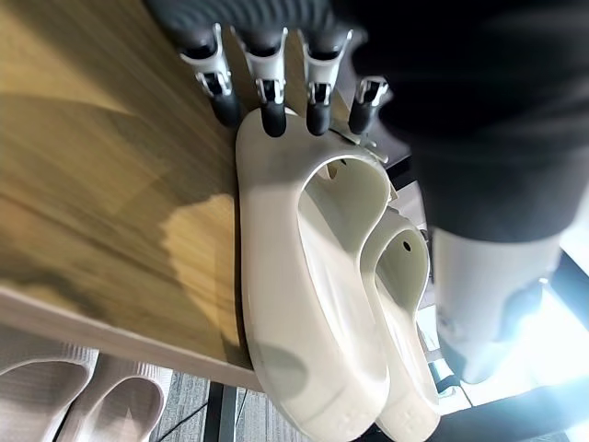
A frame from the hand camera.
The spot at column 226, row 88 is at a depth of 101 millimetres.
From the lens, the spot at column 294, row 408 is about 96 millimetres away.
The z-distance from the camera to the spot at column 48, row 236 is 66 millimetres.
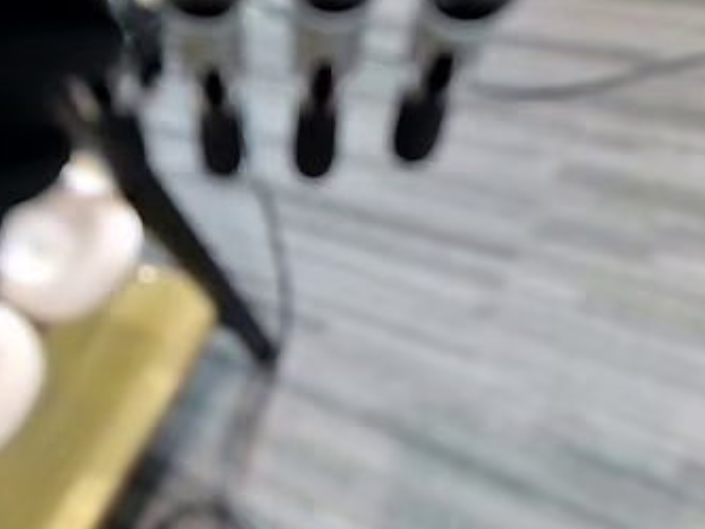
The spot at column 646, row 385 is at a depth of 623 millimetres.
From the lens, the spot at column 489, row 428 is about 626 millimetres away.
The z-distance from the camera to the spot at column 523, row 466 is 604 millimetres.
